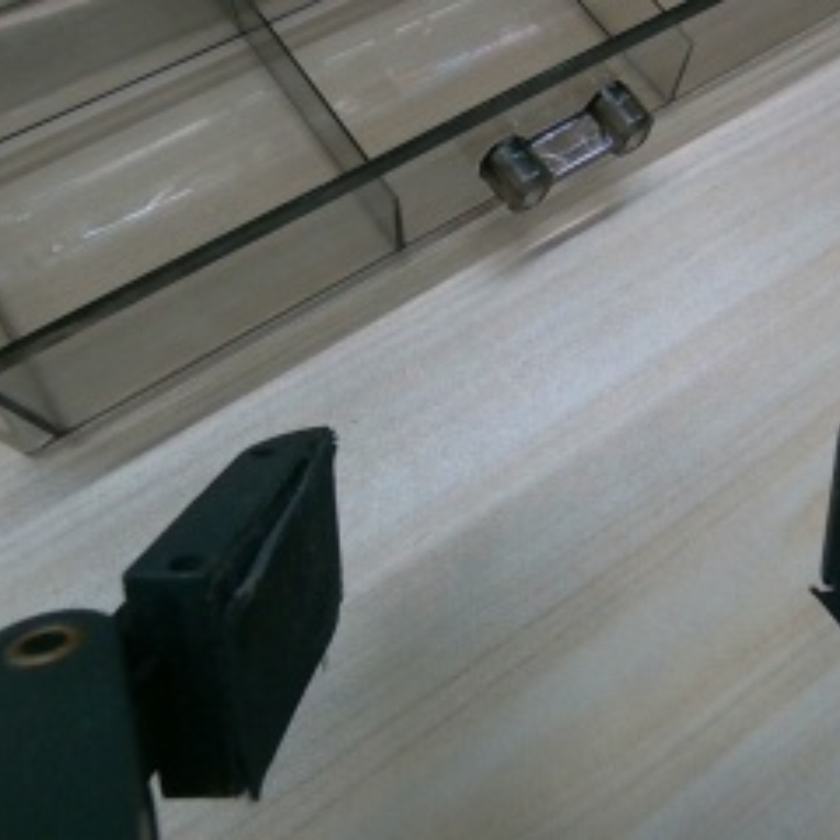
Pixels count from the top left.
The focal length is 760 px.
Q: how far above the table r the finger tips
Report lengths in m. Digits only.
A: 0.028
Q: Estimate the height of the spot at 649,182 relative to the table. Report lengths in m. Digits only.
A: 0.000
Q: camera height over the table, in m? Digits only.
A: 0.134
